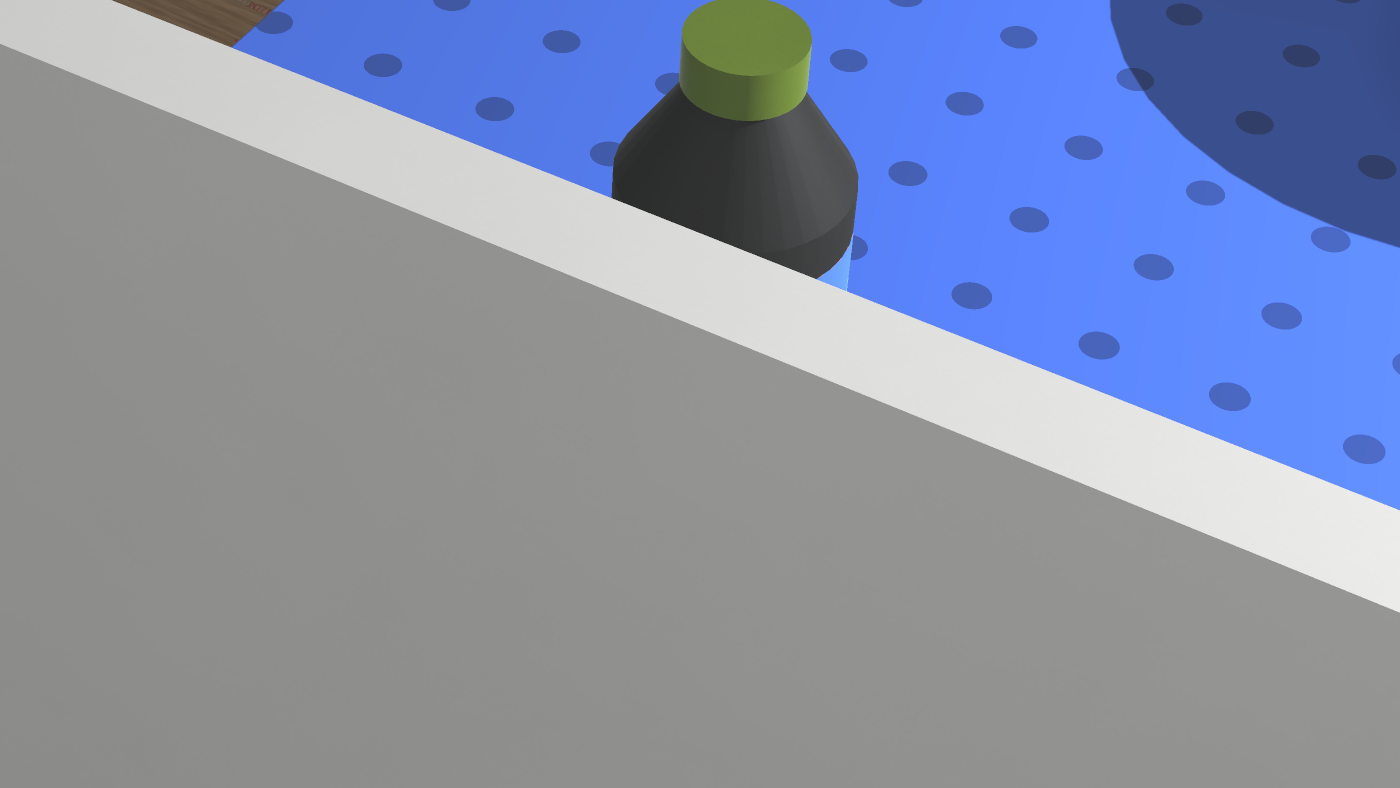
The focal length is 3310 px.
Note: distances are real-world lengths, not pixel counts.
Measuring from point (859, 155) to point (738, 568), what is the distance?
413 millimetres

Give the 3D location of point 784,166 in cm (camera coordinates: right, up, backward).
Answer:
(2.0, 5.3, -76.5)

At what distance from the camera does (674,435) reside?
532mm

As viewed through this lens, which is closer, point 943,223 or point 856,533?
point 856,533

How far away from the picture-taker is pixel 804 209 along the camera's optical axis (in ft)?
2.525

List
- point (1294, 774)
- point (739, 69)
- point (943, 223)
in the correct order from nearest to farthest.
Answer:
point (1294, 774)
point (739, 69)
point (943, 223)

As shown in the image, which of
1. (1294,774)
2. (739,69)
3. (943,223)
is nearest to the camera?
(1294,774)

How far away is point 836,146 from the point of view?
0.782m

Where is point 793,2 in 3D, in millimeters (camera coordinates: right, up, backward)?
(28, 118, -996)

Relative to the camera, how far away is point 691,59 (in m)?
0.755

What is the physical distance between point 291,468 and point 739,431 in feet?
0.333

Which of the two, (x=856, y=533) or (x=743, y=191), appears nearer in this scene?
(x=856, y=533)

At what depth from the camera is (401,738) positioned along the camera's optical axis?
621 mm

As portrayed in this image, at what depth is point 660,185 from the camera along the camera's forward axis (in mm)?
770

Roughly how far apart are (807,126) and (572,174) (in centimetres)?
17.2

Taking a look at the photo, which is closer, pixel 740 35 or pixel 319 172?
pixel 319 172

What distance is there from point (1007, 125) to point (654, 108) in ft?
0.660

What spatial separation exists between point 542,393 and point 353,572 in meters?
0.074

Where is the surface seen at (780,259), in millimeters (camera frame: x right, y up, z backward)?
(19, 31, -770)

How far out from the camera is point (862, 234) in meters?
0.919

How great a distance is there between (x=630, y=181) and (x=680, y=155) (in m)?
0.017

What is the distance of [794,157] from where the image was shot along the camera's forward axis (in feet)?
2.515

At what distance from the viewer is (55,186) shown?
573 millimetres
